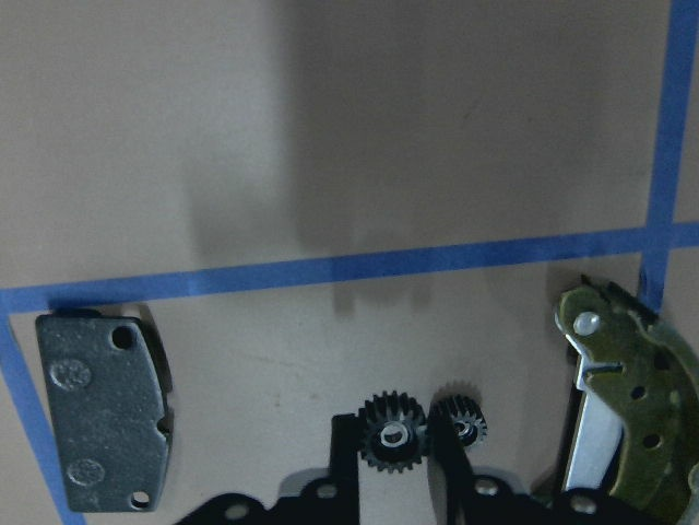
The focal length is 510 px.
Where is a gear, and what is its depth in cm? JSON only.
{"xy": [394, 440], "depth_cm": 14.6}
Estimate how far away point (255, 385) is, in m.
0.20
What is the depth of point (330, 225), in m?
0.18
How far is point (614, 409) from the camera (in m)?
0.19
